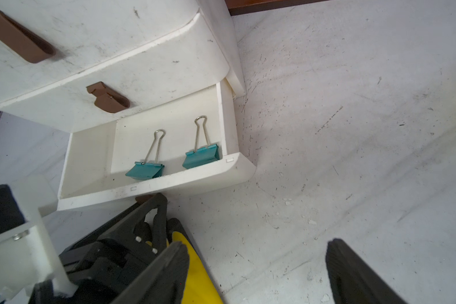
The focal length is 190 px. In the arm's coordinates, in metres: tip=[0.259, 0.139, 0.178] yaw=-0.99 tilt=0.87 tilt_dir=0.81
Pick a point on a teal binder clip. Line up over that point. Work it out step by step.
Teal binder clip: at (203, 155)
Going straight down, the gripper lands at: (290, 233)
Error right in the image ≈ -0.117 m
Error up in the image ≈ 0.096 m
Image right, in the arm's axes = (cos(yaw), sin(yaw)) = (cos(-0.99), sin(-0.99)) = (0.549, -0.836)
Image up, in the arm's axes = (-sin(yaw), cos(yaw)) = (0.836, 0.549)
Move = error right · image right + error up · image up = -0.117 · (0.549, -0.836) + 0.096 · (0.836, 0.549) = (0.016, 0.151) m
Target = tip + move = (0.259, 0.139) + (0.016, 0.151) = (0.275, 0.290) m
Length of the move = √(0.016² + 0.151²) = 0.152 m
Lined up to begin with (within 0.02 m)? 0.152 ≥ 0.02, so no
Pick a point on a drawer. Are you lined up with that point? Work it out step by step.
Drawer: at (180, 63)
Going straight down, the gripper lands at: (290, 233)
Error right in the image ≈ -0.093 m
Error up in the image ≈ 0.159 m
Image right, in the arm's axes = (cos(yaw), sin(yaw)) = (cos(-0.99), sin(-0.99)) = (0.549, -0.836)
Image up, in the arm's axes = (-sin(yaw), cos(yaw)) = (0.836, 0.549)
Move = error right · image right + error up · image up = -0.093 · (0.549, -0.836) + 0.159 · (0.836, 0.549) = (0.082, 0.165) m
Target = tip + move = (0.259, 0.139) + (0.082, 0.165) = (0.341, 0.304) m
Length of the move = √(0.082² + 0.165²) = 0.184 m
Lined up (within 0.02 m)? 0.184 ≥ 0.02, so no
